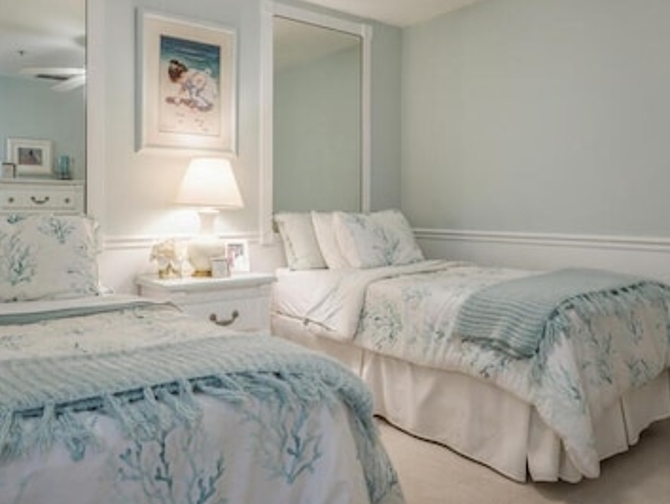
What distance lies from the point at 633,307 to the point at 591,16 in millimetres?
1735

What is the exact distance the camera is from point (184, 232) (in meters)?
3.18

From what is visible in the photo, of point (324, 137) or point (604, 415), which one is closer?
point (604, 415)

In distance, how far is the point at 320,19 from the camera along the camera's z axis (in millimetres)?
3718

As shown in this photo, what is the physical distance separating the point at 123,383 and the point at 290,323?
7.26 ft

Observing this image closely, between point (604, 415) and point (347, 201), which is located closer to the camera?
point (604, 415)

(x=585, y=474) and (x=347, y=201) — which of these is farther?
(x=347, y=201)

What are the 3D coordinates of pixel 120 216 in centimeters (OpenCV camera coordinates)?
(-118, -19, 291)

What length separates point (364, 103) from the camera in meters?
4.06

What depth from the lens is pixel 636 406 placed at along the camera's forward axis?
8.82 feet

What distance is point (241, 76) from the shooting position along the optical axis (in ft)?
11.0

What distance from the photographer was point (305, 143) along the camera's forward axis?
12.2ft

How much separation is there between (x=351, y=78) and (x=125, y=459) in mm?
3415

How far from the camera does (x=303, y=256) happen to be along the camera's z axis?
3.45 meters

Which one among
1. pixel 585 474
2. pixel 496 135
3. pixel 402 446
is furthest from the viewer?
pixel 496 135

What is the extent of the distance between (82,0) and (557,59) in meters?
2.73

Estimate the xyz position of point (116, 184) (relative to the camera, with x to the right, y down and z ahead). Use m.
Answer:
(-1.19, -0.37, 2.89)

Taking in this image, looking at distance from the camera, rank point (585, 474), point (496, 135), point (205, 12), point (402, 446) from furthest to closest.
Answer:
point (496, 135) → point (205, 12) → point (402, 446) → point (585, 474)

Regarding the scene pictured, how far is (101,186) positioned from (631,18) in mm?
2990

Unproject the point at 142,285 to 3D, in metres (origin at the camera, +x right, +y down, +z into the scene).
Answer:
(-1.01, 0.17, 2.82)

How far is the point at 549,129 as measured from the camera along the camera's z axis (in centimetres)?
349

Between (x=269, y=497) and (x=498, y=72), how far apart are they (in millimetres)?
3254

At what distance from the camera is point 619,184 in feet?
10.6
